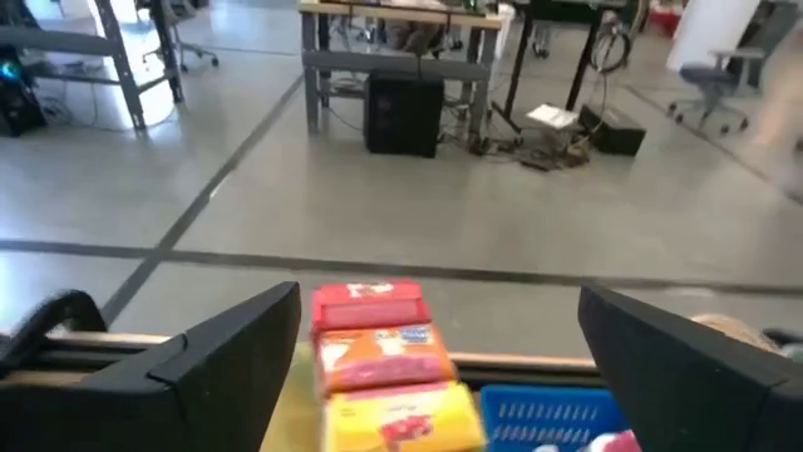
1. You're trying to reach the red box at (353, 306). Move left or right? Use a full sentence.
To bring the tool in line with the red box at (353, 306), nudge it left.
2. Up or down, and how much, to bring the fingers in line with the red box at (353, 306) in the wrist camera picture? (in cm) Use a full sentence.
Relative to where the jaws point in the wrist view, the red box at (353, 306) is 8 centimeters down.
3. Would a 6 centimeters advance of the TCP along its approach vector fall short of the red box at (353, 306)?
yes
